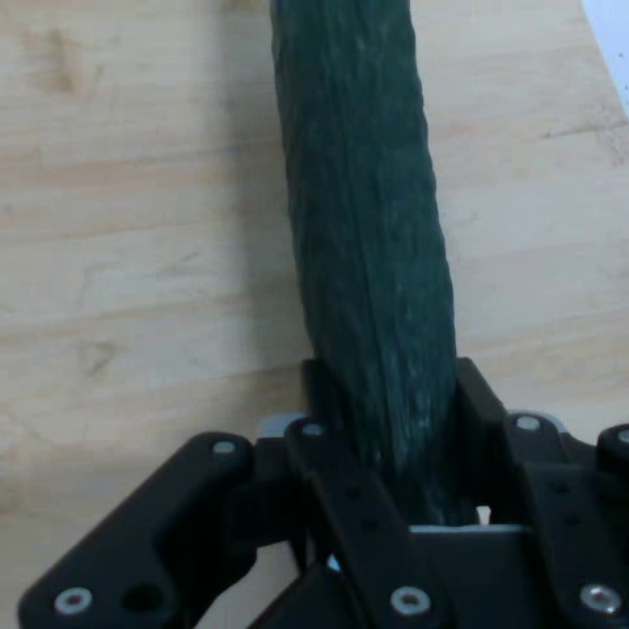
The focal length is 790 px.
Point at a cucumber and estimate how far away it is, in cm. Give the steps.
Location: (375, 287)
Edge pixels: (299, 272), (445, 250)
Size in the image = sqrt((445 - 299)**2 + (272 - 250)**2) = 148 px
Real size ~ 3.4 cm
Distance = focal length * real size / size in the image = 790 * 3.4 / 148 = 18.1 cm
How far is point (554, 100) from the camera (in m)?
0.264
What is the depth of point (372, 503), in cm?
11.6
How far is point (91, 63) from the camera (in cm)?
23.7
